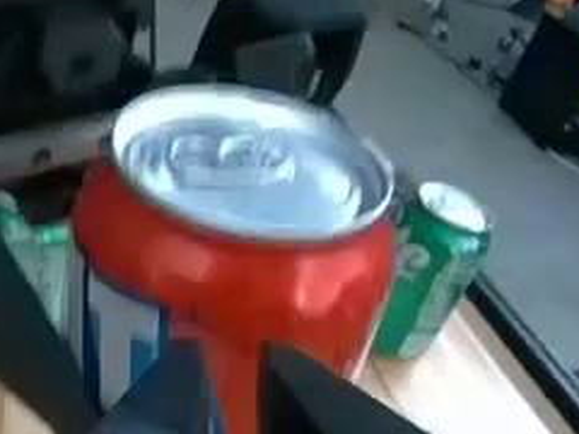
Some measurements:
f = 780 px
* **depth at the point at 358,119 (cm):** 323.5
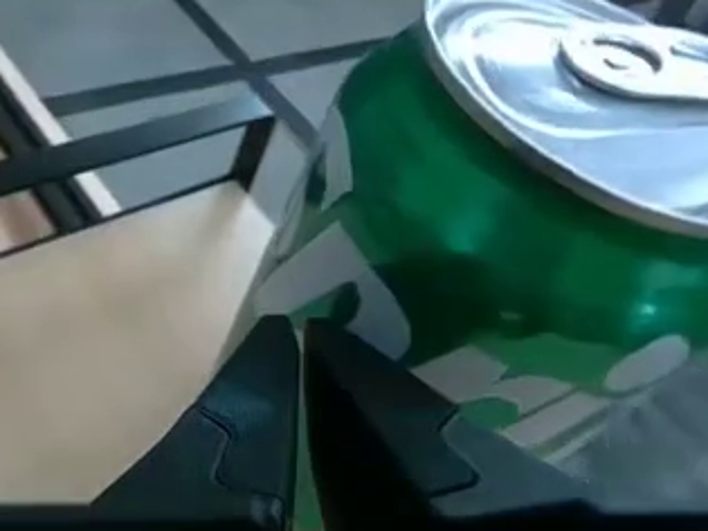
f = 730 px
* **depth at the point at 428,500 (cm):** 6.1
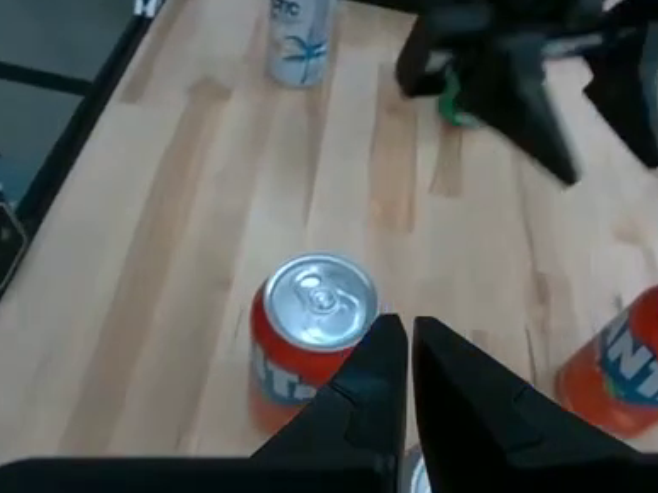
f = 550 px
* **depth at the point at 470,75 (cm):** 28.6
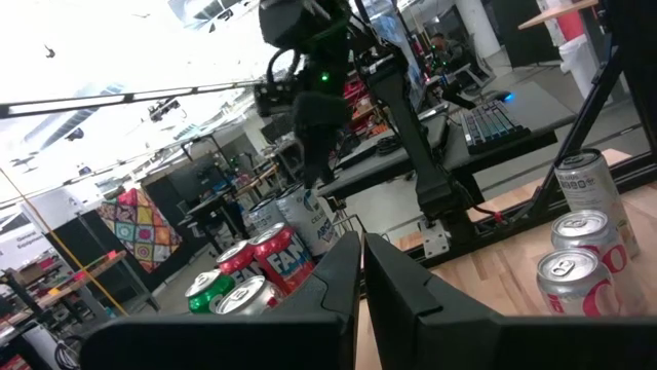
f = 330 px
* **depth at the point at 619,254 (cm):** 35.9
